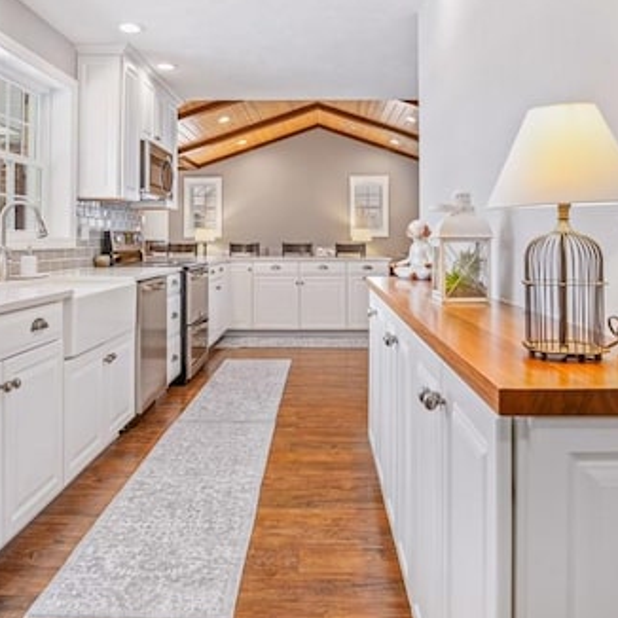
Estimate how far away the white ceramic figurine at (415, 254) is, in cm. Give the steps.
Endpoints: (419, 219), (410, 279)
Actual span ≈ 31.6 cm
Apparent span = √((419 − 410)² + (279 − 219)²) = 61 px
Focal length ≈ 570 px
Depth = focal length × actual span / apparent span = 570 × 31.6 / 61 = 295.3 cm
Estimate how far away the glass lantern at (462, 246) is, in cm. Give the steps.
Endpoints: (463, 192), (461, 301)
Actual span ≈ 37.4 cm
Apparent span = √((463 − 461)² + (301 − 192)²) = 109 px
Depth = focal length × actual span / apparent span = 570 × 37.4 / 109 = 195.6 cm
